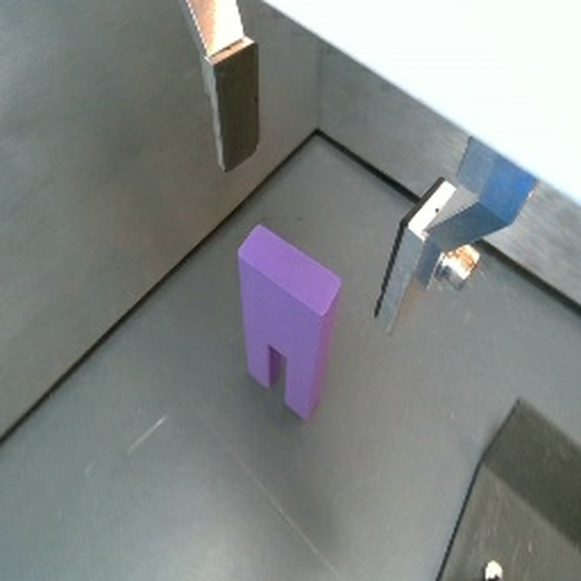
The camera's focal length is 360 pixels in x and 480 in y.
Is the spot at pixel x=137, y=525 further back in the scene than the spot at pixel x=536, y=339? Answer yes or no.
No
how far away is the spot at pixel x=475, y=484 from the camera in this shot
(Unit: inches)
Around 8.9 inches
Please determine whether the spot at pixel x=194, y=500 is closer to the camera than the spot at pixel x=103, y=221. Answer yes or no.
Yes
